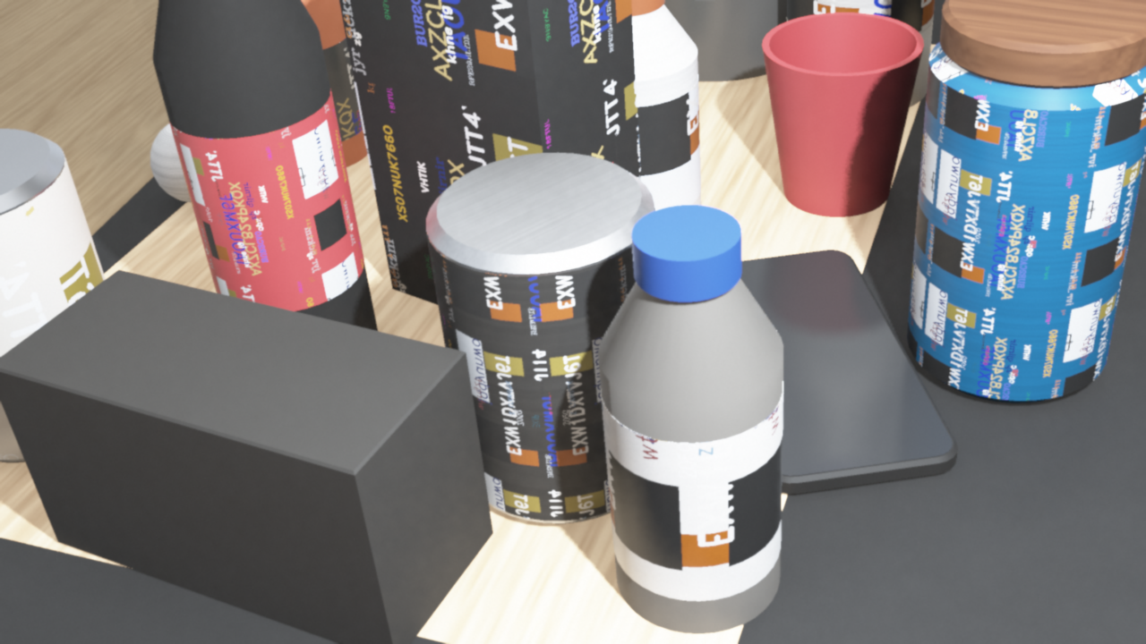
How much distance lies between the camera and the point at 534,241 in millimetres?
405

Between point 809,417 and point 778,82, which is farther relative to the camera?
point 778,82

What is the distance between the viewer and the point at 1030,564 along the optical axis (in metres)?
0.429

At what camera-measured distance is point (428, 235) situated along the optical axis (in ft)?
1.382

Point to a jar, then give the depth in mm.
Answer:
(1027, 193), 441 mm

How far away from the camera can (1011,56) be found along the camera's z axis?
421mm

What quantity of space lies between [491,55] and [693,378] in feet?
0.580

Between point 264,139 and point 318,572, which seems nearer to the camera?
point 318,572

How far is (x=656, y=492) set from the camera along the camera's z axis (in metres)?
0.386

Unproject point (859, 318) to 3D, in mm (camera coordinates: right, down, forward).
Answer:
(115, -1, 534)

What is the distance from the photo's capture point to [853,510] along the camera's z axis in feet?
1.497

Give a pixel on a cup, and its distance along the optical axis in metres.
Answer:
(840,111), 0.577 metres

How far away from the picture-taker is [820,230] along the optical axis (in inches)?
23.93

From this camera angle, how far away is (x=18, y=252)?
1.530ft

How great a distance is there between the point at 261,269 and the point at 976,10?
0.272 meters

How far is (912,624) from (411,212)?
0.873 feet

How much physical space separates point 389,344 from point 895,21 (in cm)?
31.4

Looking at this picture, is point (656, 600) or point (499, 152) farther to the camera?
point (499, 152)

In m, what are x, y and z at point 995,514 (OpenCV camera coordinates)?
(0.143, 0.065, 0.449)
